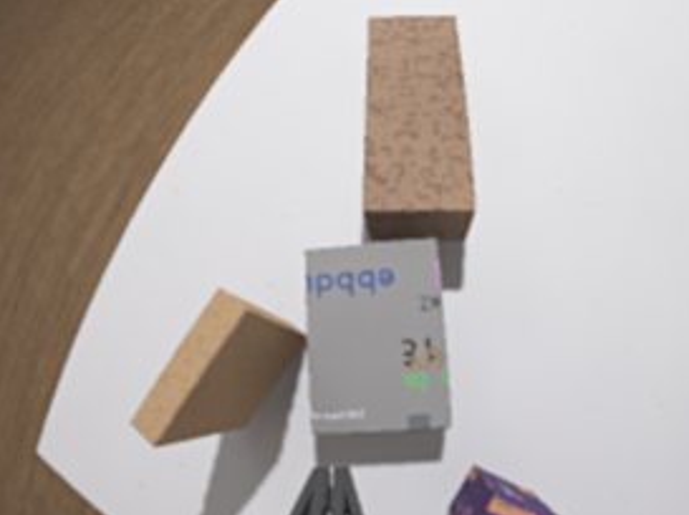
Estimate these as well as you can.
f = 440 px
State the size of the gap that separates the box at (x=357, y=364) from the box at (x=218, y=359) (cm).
0.6

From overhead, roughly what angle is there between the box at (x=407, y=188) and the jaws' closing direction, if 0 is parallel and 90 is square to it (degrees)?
87

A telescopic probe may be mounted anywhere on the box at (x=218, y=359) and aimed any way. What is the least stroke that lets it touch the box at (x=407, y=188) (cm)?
7.0

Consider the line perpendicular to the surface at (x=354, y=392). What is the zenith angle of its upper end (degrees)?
0

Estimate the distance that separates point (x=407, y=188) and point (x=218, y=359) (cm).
12.8

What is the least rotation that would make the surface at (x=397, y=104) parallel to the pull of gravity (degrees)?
90

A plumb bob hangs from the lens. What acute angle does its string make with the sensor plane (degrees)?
72

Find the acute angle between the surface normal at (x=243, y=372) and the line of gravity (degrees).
90

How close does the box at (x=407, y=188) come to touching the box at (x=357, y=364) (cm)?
0.9

